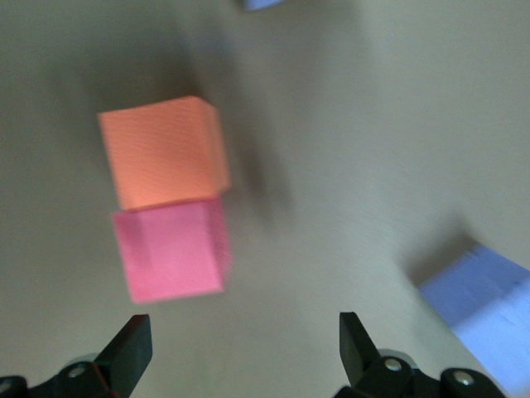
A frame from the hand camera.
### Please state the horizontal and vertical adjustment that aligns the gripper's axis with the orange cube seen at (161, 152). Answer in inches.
2.0 inches left / 3.3 inches up.

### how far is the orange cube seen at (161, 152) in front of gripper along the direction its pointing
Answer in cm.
3.3 centimetres.

